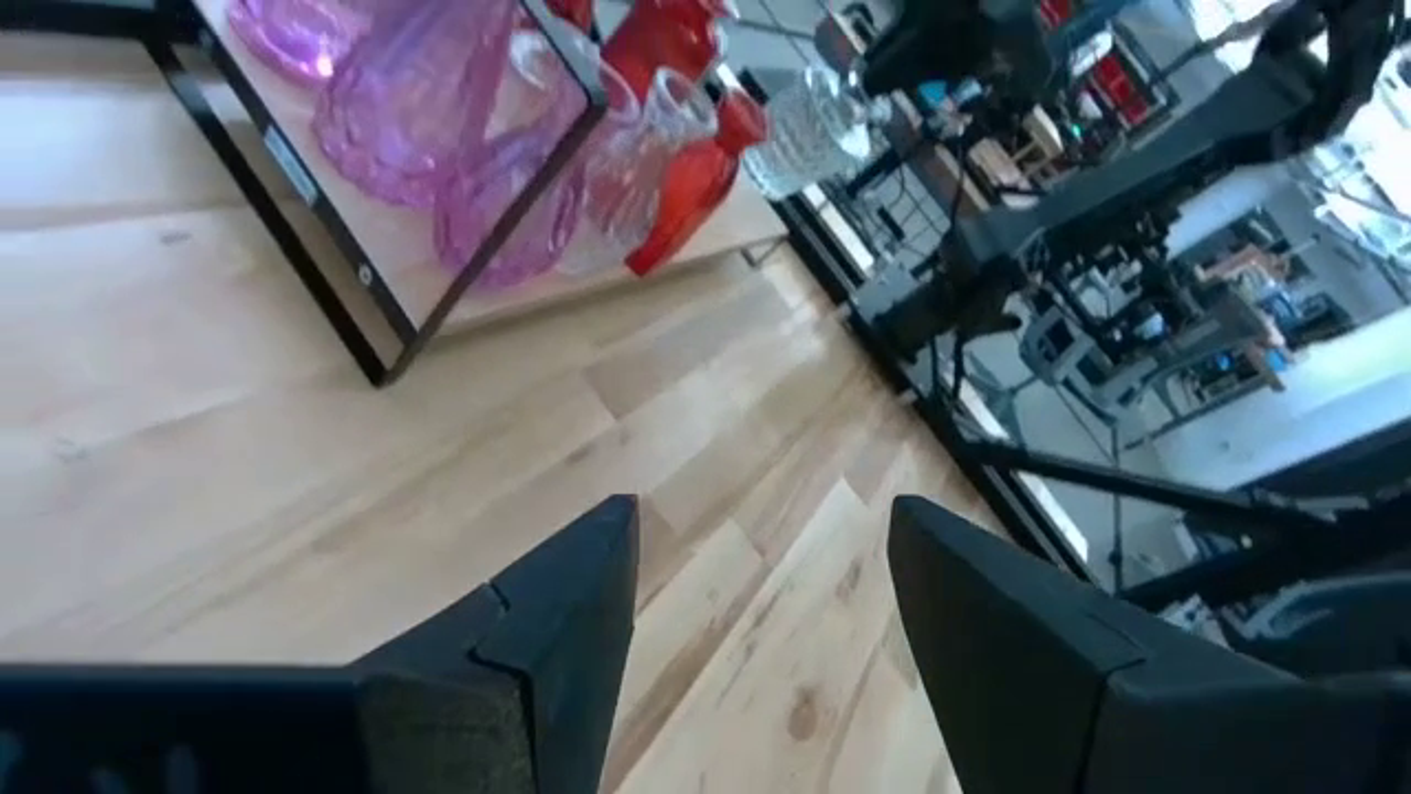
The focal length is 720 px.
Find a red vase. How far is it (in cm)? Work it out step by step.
Location: (702, 168)
Endpoints: (629, 265), (758, 106)
Size in pixels = √((758 - 629)² + (265 - 106)²) = 205 px
Actual size ≈ 11.6 cm
Depth = focal length × actual size / size in pixels = 720 × 11.6 / 205 = 40.7 cm
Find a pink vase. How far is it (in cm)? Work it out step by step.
Location: (408, 98)
Endpoints: (341, 67), (491, 113)
Size in pixels = √((491 - 341)² + (113 - 67)²) = 157 px
Actual size ≈ 6.4 cm
Depth = focal length × actual size / size in pixels = 720 × 6.4 / 157 = 29.4 cm
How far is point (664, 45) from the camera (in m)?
0.38
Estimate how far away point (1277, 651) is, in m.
3.16
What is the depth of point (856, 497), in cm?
56.6
